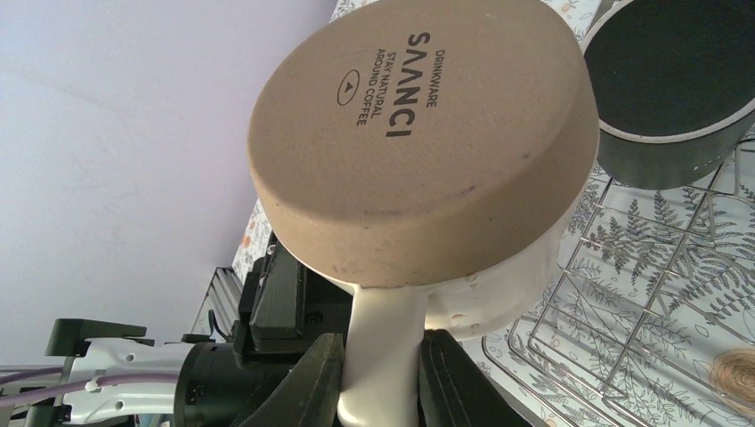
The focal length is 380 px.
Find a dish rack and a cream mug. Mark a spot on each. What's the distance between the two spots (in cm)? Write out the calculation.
Dish rack: pixel (628, 353), depth ≈ 28.8 cm
Cream mug: pixel (423, 128), depth ≈ 8.7 cm
Offset in the image plane ≈ 21.8 cm
Depth offset = 28.8 − 8.7 = 20.1 cm
Straight-line distance = √(offset in the image plane² + depth offset²) = √(21.8² + 20.1²) = 29.7 cm
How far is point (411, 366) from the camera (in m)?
0.079
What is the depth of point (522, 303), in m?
0.122
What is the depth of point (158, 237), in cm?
83.9
